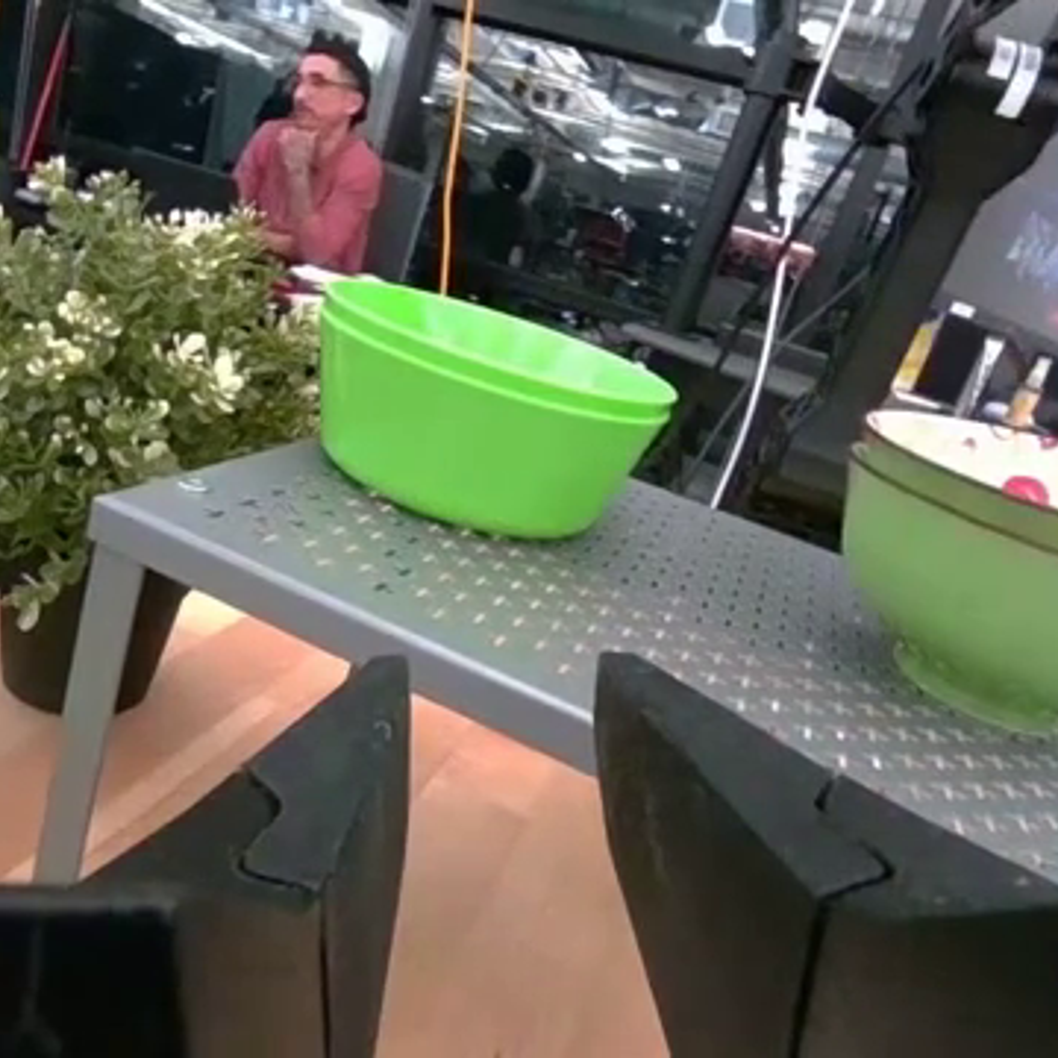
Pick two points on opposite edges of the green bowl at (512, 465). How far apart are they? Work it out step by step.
Real size ≈ 9.4 cm
Edge pixels: (322, 396), (616, 490)
Apparent size = √((616 − 322)² + (490 − 396)²) = 309 px
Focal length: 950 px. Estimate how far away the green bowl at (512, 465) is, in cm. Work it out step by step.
Depth = focal length × real size ÷ apparent size = 950 × 9.4 ÷ 309 = 28.9 cm
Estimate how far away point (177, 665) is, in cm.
47.2
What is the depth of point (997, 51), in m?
0.574
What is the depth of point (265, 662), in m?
0.499
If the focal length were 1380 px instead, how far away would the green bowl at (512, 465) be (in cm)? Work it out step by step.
Depth = focal length × real size ÷ apparent size = 1380 × 9.4 ÷ 309 = 42.0 cm
